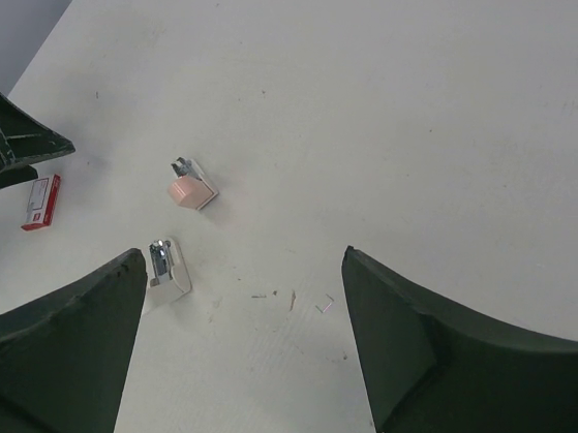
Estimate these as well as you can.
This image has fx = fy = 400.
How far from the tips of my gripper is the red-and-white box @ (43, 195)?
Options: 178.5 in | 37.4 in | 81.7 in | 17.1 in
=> 17.1 in
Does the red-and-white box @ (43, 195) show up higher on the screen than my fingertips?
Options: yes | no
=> yes
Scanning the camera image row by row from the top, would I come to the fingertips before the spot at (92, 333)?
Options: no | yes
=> yes
